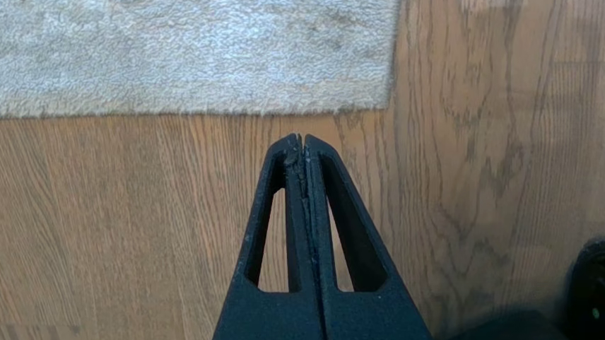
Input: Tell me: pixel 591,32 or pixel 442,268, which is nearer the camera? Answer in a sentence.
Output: The closer one is pixel 591,32.
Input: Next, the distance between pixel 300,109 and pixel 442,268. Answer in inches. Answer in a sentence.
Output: It comes to 10.2 inches.
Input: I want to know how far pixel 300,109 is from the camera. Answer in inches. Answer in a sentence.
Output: I'd say 17.1 inches.
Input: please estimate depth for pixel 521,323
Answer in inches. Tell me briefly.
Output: Approximately 21.1 inches.
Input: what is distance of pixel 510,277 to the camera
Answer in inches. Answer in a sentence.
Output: I'd say 21.5 inches.
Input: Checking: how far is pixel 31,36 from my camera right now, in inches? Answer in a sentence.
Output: It's roughly 16.2 inches from the lens.
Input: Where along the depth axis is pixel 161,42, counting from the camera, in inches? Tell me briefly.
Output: 16.4 inches from the camera.
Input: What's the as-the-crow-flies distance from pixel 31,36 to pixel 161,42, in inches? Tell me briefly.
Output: Roughly 4.9 inches in a straight line.
